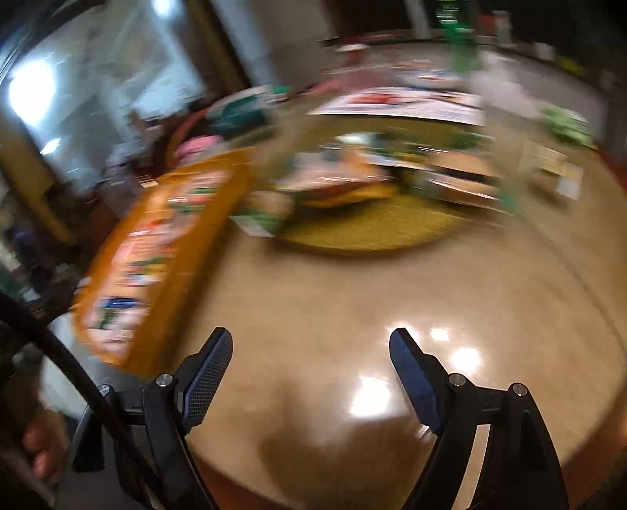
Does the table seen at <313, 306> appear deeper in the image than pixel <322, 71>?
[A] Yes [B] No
[B] No

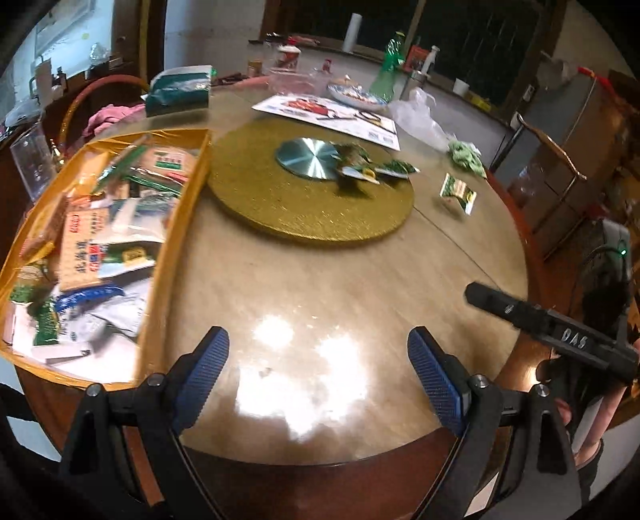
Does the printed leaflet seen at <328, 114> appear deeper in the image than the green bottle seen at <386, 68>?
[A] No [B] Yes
[A] No

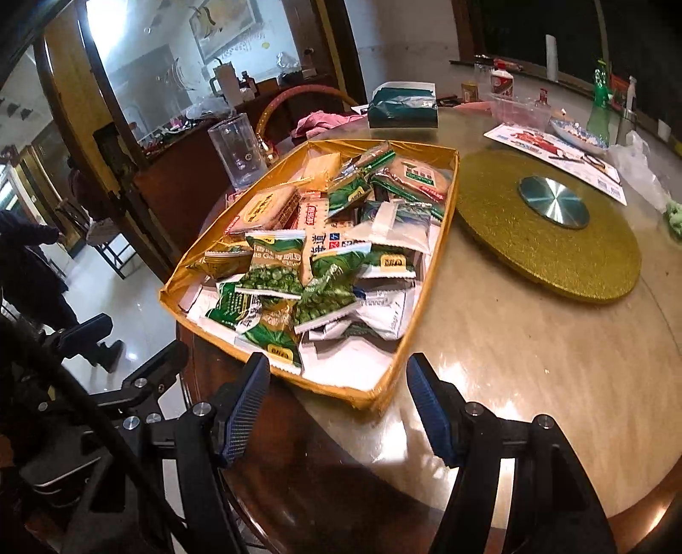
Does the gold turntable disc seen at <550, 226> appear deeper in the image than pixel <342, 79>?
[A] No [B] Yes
[A] No

